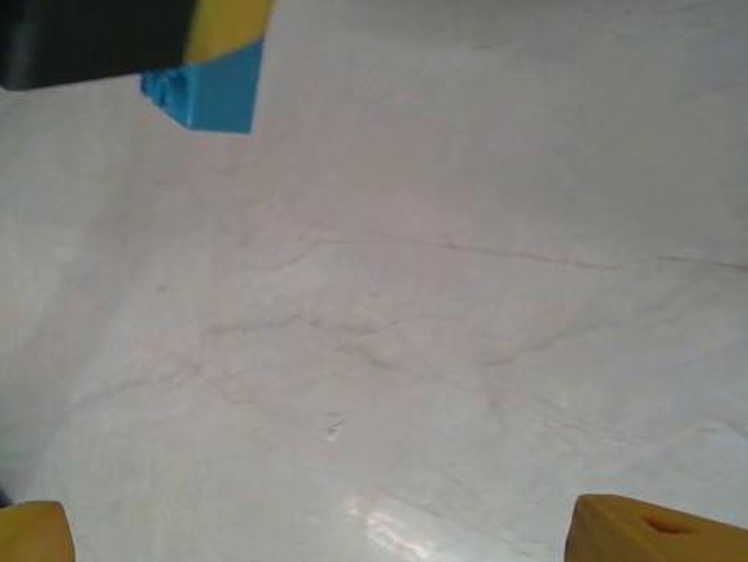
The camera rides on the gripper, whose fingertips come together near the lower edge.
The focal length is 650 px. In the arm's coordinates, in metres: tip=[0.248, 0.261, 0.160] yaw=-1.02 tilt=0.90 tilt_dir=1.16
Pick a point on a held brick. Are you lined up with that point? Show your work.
Held brick: at (219, 89)
Going straight down, the gripper lands at: (589, 483)
Gap right in the image ≈ -0.051 m
Gap up in the image ≈ 0.104 m
Image right, in the arm's axes = (cos(yaw), sin(yaw)) = (cos(-1.02), sin(-1.02)) = (0.523, -0.852)
Image up, in the arm's axes = (-sin(yaw), cos(yaw)) = (0.852, 0.523)
Move = gap right * image right + gap up * image up = -0.051 * (0.523, -0.852) + 0.104 * (0.852, 0.523) = (0.062, 0.098) m
New position = tip + move = (0.248, 0.261) + (0.062, 0.098) = (0.310, 0.359) m
Distance to move = sqrt(0.062^2 + 0.098^2) = 0.116 m
Lined up (within 0.02 m)? 0.116 >= 0.02, so no
